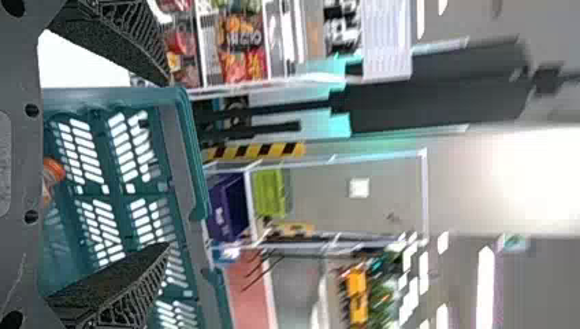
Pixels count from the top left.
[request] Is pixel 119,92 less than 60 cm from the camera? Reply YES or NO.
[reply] YES
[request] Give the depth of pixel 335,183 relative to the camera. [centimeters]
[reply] 215.0 cm
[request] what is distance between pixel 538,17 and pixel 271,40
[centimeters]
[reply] 251.0 cm
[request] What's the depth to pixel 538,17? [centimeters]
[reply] 240.9 cm
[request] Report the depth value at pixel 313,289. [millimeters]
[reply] 3608 mm
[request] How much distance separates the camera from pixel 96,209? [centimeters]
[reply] 44.8 cm
